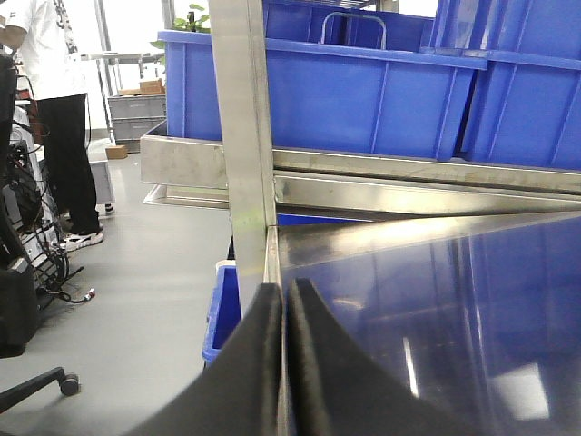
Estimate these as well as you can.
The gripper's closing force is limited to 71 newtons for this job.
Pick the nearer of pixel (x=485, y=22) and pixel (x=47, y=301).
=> pixel (x=485, y=22)
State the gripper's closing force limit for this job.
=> The closing force limit is 71 newtons.
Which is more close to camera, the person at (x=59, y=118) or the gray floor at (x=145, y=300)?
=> the gray floor
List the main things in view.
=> A shiny metal surface, a pale post, blue panels or bins, metal ledges, a person, dark cables, part of a wheeled chair base and a gray floor.
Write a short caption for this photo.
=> A shiny metal work surface and blue bins in an indoor workspace, with a person standing at the left.
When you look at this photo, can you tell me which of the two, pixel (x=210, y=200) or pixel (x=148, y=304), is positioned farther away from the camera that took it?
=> pixel (x=148, y=304)
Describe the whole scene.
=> A shiny metal surface fills the lower right, with a pale upright post at its left edge and large blue panels or bins on metal ledges behind it. On the left, a person in a white top, black trousers and patterned shoes stands on a gray floor near a tangle of dark cables. Part of a wheeled chair base shows at the lower left.
